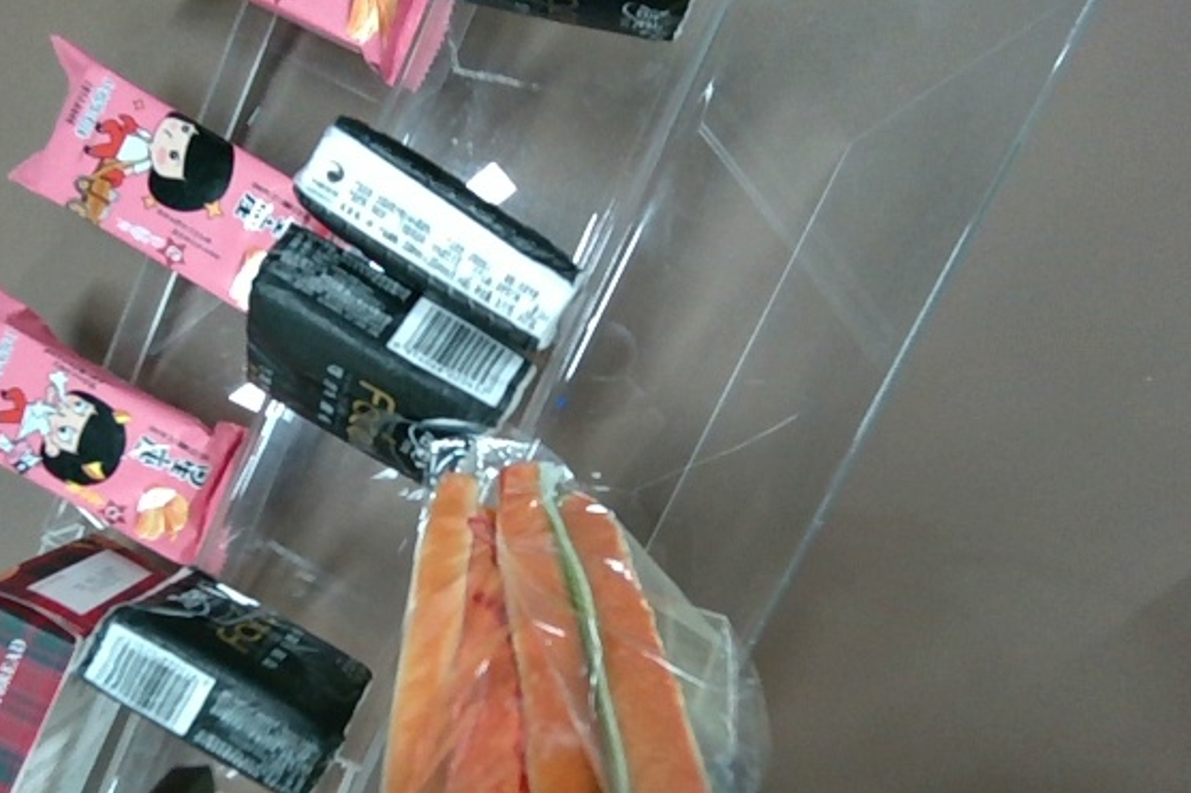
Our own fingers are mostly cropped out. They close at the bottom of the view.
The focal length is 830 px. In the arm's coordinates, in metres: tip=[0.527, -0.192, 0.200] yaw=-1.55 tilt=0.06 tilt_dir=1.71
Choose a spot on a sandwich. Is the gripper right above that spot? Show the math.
Sandwich: pixel (550, 723)
Spot straight below the gripper: (464, 771)
Error right in the picture ≈ 0.017 m
Error up in the picture ≈ 0.021 m
Picture right, in the arm's axes = (cos(yaw), sin(yaw)) = (cos(-1.55), sin(-1.55)) = (0.021, -1.000)
Picture up, in the arm's axes = (-sin(yaw), cos(yaw)) = (1.000, 0.021)
Move = error right * picture right + error up * picture up = 0.017 * (0.021, -1.000) + 0.021 * (1.000, 0.021) = (0.021, -0.017) m
Target = tip + move = (0.527, -0.192) + (0.021, -0.017) = (0.548, -0.209) m
Length of the move = sqrt(0.021^2 + (-0.017)^2) = 0.027 m
Lined up (within 0.02 m)? 0.027 >= 0.02, so no
